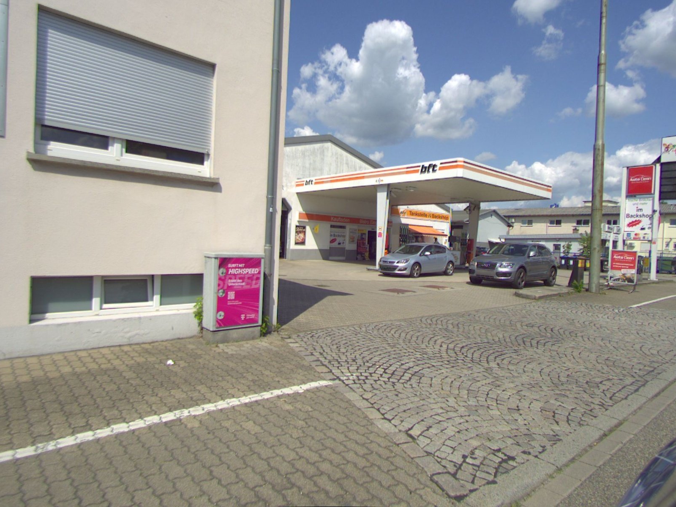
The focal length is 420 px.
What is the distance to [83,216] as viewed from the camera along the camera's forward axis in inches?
184

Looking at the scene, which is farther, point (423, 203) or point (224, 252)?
point (423, 203)

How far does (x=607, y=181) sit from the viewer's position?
14.3 metres

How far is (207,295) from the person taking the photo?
5491 millimetres

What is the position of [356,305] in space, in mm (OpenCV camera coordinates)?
(412, 1123, 9374)

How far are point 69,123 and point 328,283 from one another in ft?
35.5

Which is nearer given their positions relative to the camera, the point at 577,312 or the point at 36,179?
the point at 36,179

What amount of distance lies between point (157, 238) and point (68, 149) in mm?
1336

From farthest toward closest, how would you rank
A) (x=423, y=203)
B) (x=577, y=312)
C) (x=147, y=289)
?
(x=423, y=203), (x=577, y=312), (x=147, y=289)

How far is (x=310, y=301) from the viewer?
32.1 ft

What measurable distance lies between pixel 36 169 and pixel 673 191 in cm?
2706

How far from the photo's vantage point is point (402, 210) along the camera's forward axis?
33.4 meters

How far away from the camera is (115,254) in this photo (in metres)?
4.91

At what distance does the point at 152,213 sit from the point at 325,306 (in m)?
4.66

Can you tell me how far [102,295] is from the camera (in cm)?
499

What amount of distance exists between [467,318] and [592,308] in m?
4.77

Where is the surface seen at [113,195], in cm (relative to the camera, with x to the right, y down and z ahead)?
(-264, -65, 487)

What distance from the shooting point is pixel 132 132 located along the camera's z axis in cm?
502

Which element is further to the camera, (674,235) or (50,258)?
(674,235)

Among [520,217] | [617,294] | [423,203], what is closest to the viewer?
[617,294]

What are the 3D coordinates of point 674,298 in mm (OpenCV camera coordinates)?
(10821, 1398, 13691)

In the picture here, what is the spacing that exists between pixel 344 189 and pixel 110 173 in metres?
20.0

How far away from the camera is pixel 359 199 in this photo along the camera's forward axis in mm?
30040
